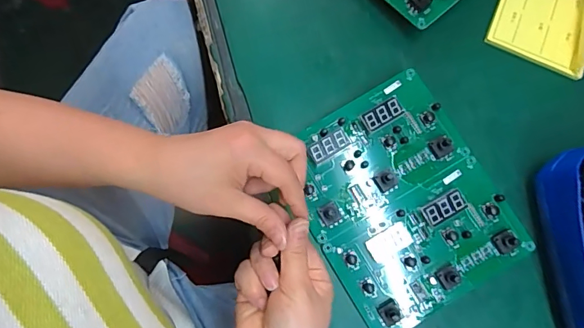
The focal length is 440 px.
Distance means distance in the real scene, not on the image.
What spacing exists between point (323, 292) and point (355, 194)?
0.10m

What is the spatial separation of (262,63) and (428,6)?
0.18 meters

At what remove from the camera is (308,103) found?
0.43 metres

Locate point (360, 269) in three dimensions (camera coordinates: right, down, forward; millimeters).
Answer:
(62, 96, 404)

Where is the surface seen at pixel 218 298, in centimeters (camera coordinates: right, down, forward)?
(-9.9, 18.0, 59.0)

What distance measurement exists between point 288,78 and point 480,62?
0.20 m

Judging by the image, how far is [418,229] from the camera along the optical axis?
0.41 meters

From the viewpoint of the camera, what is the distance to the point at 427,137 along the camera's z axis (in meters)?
0.42

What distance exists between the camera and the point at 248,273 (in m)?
0.35

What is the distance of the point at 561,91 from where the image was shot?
1.516 ft

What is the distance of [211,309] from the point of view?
0.56 meters

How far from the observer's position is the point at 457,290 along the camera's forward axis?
1.320 ft

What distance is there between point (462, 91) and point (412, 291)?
21.0cm

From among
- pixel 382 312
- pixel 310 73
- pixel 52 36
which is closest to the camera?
pixel 382 312

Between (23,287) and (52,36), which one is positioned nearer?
(23,287)

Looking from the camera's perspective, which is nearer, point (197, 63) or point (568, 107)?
point (568, 107)

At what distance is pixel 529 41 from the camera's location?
0.47 m

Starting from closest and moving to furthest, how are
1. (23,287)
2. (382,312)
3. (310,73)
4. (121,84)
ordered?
1. (23,287)
2. (382,312)
3. (310,73)
4. (121,84)

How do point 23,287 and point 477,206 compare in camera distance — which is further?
point 477,206

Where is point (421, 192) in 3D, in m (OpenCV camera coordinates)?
(0.121, 0.026, 0.414)

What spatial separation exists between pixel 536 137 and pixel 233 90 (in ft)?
1.03

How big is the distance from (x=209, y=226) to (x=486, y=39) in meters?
0.67

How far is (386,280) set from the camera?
0.40m
